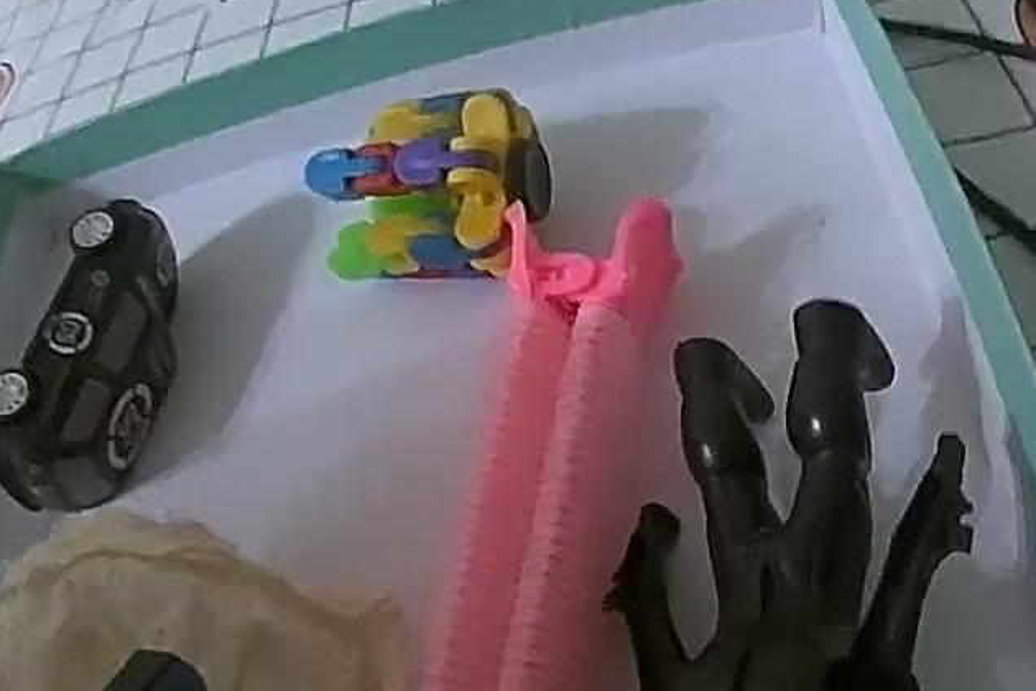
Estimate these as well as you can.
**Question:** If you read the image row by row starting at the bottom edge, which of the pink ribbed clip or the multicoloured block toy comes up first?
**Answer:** the pink ribbed clip

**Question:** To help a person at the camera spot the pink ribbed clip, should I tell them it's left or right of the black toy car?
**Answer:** right

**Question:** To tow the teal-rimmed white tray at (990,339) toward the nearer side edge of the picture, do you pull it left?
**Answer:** no

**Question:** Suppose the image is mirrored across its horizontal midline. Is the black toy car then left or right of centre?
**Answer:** left

